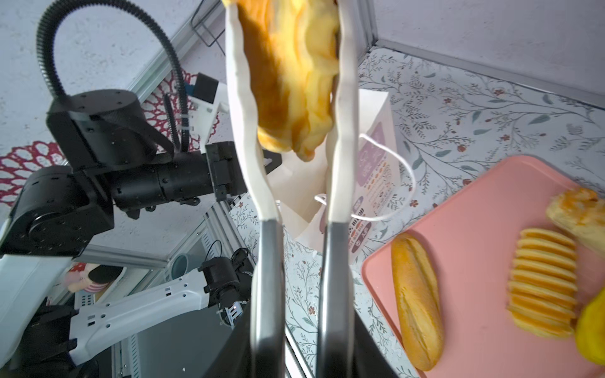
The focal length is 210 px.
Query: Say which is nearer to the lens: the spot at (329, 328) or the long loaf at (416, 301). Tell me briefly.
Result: The spot at (329, 328) is nearer.
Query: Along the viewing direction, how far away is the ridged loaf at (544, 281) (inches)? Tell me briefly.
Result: Its depth is about 11.8 inches.
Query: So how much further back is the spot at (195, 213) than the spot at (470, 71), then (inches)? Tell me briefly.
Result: The spot at (195, 213) is 8.3 inches farther back.
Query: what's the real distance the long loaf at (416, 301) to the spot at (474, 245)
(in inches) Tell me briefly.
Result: About 5.9 inches apart.
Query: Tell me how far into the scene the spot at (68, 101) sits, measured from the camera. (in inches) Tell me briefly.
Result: It's roughly 7.2 inches from the lens.
